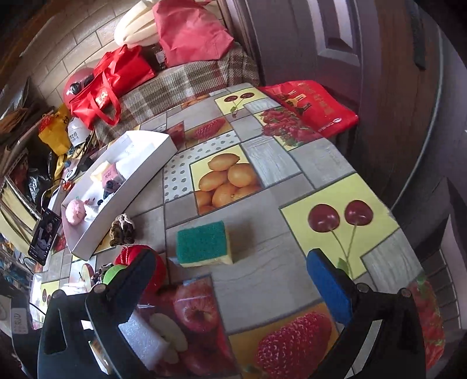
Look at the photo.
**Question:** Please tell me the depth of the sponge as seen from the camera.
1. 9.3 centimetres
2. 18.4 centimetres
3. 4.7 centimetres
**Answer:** 2

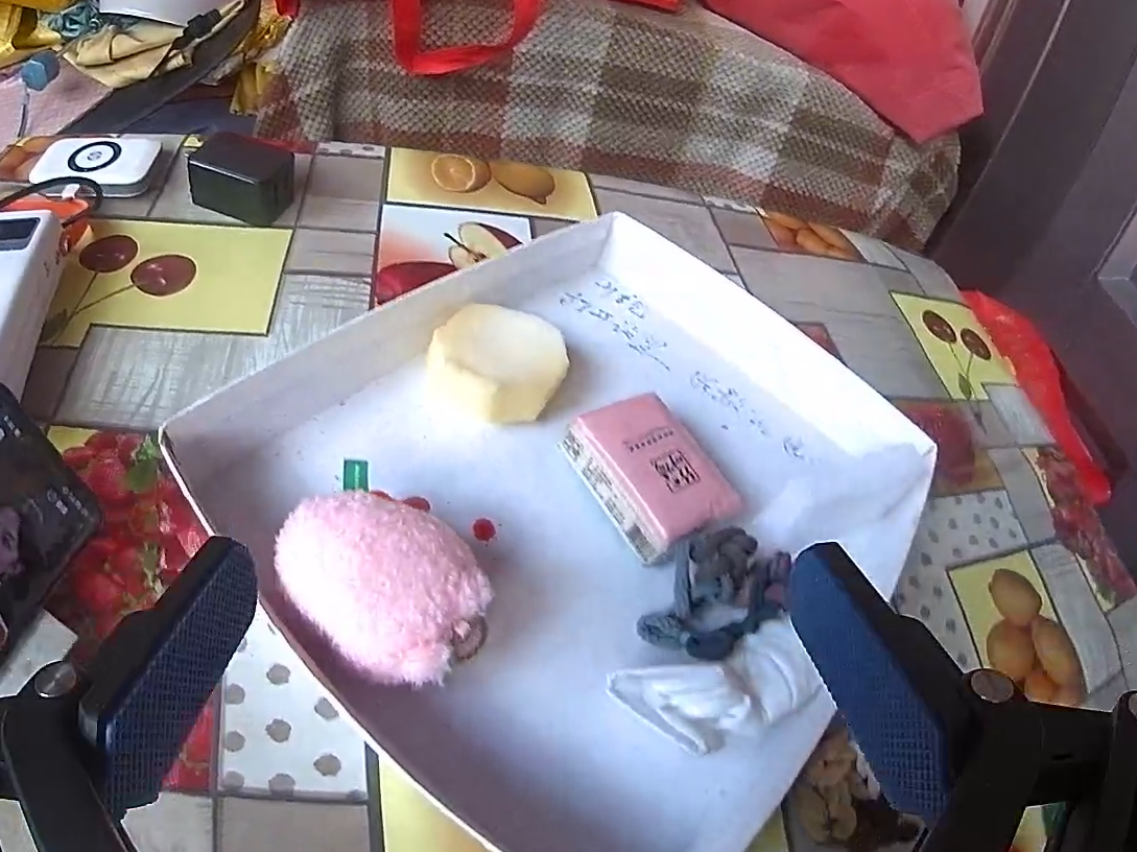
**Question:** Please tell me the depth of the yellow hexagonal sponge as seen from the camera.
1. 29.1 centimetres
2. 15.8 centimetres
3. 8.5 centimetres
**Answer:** 1

